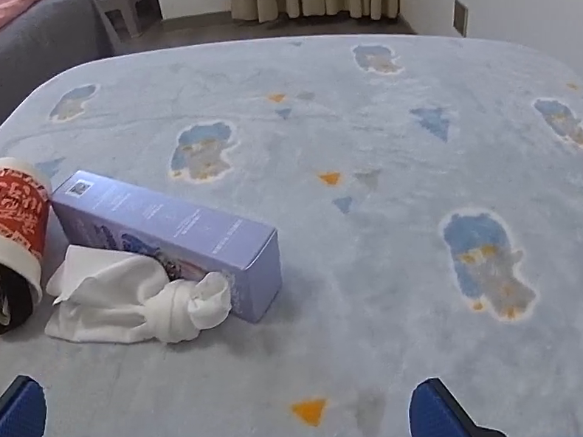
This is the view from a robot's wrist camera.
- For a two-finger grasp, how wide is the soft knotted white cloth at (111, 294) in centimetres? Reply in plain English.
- Maybe 4.7 cm.
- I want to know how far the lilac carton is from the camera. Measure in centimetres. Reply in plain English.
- Somewhere near 22.6 cm.
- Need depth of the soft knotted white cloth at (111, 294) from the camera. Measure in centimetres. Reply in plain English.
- It's 23.4 cm away.
